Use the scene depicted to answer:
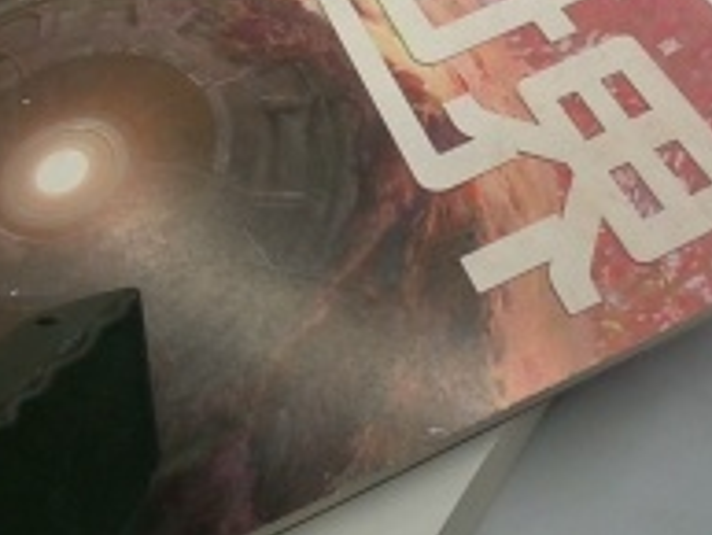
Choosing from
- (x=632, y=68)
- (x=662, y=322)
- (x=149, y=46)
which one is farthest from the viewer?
(x=149, y=46)

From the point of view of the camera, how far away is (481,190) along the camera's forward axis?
114mm

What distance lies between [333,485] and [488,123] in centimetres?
5.7

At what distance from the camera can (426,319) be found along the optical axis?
10.7 centimetres

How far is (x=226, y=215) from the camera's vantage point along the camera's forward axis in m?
0.121

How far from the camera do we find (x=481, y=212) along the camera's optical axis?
112 mm

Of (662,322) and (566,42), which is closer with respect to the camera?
(662,322)

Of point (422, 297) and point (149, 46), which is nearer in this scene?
point (422, 297)

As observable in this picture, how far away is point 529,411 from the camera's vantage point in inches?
4.28

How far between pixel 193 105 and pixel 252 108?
0.010 m

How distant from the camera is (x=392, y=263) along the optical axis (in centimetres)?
11.2

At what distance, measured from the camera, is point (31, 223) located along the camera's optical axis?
0.128 metres

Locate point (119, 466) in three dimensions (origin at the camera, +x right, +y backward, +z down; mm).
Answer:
(-23, -82, 20)

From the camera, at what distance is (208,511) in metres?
0.102

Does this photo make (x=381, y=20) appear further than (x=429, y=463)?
Yes

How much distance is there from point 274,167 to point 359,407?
0.041 metres

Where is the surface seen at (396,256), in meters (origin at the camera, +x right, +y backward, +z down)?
(0.006, -0.112, -0.002)

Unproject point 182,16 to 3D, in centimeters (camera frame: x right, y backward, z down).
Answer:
(-3.0, -14.3, -4.4)

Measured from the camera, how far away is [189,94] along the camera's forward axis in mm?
134

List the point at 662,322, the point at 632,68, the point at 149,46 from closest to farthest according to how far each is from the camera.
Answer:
the point at 662,322, the point at 632,68, the point at 149,46

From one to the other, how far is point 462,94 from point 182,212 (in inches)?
1.82
